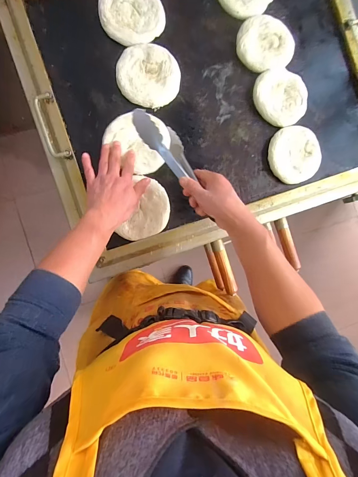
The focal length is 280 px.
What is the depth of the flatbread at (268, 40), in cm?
63.8
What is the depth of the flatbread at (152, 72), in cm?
59.7
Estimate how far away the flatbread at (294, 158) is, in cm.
64.2
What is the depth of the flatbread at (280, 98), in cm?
64.4
